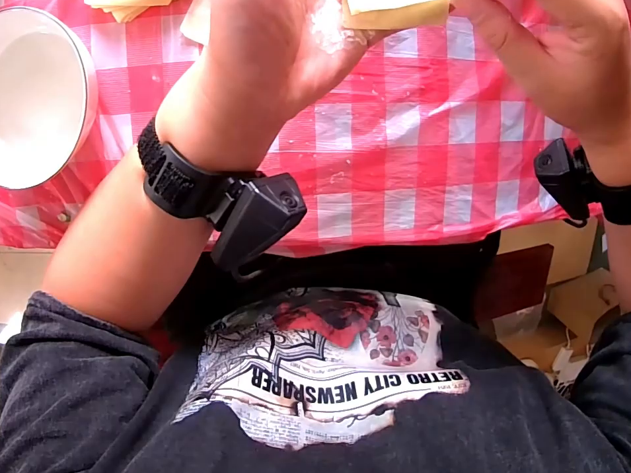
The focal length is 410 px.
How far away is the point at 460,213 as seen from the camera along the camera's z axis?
0.368m

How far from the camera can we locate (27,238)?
0.305 meters

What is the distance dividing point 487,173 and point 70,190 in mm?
376

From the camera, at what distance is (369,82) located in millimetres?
306

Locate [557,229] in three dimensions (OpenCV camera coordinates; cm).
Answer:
(86.6, 0.6, 126.7)

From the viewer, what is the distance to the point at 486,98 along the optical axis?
32.7 cm

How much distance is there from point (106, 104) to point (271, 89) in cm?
16.6

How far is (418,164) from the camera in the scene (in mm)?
340

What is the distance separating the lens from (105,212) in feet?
0.784

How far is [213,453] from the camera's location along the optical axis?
20.7cm

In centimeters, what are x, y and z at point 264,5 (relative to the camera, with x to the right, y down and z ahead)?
(-2.2, -10.2, 15.9)

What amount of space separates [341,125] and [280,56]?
0.456 ft

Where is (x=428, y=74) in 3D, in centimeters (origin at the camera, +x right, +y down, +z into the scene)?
(9.6, -13.1, 30.9)

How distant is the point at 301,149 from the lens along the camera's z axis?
318 mm

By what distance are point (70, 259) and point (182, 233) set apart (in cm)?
9.2

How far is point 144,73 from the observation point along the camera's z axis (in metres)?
0.274
